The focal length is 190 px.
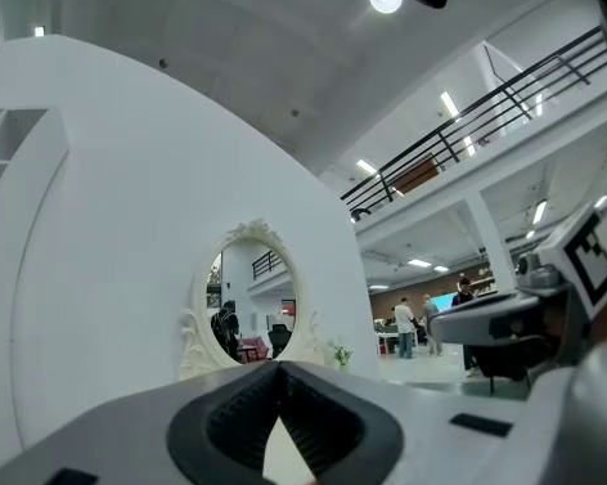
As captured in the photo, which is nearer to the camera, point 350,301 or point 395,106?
point 350,301

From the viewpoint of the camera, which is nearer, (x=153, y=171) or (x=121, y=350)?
(x=121, y=350)

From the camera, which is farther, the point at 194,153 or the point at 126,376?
the point at 194,153

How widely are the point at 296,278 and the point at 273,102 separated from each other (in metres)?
4.846

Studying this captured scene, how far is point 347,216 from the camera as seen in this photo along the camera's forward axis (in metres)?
1.649

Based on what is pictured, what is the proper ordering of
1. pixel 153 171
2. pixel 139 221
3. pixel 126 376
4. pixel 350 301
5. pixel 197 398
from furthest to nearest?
pixel 350 301, pixel 153 171, pixel 139 221, pixel 126 376, pixel 197 398

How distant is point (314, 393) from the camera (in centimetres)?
6.8

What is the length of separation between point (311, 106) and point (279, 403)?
5480 millimetres

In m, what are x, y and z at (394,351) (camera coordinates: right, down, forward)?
(3.136, 3.554, 5.679)

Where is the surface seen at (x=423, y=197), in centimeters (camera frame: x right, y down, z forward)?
(185.1, -71.0, 279.3)

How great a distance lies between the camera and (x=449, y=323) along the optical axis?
0.146 m

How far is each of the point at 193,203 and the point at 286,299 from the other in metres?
0.639

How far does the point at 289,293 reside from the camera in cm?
94.4

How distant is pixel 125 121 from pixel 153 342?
1.161 meters

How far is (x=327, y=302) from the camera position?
105.6 centimetres

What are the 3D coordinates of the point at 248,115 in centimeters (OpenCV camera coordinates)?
(-128.4, -327.6, 436.7)

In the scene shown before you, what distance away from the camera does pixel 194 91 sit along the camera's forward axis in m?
1.158

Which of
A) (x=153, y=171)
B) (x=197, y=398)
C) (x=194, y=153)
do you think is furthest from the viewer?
(x=194, y=153)

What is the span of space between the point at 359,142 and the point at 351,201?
181.7 centimetres

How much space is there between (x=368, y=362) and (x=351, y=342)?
20.7 cm

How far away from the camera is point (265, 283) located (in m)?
0.886

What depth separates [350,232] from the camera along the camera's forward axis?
1554 millimetres

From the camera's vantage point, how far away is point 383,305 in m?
6.926
